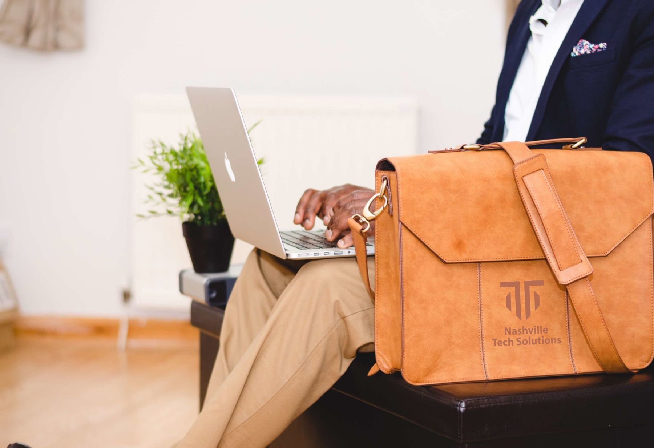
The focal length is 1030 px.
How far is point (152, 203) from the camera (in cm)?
249.6
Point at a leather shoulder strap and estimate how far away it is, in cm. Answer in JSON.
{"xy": [563, 250], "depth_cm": 121.3}
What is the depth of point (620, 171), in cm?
125.0
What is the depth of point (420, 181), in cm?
121.3
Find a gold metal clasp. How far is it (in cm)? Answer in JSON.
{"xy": [371, 200], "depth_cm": 123.1}
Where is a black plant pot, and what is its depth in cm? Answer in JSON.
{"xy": [209, 246], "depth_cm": 190.0}
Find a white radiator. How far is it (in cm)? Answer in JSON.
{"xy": [285, 169], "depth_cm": 245.4}
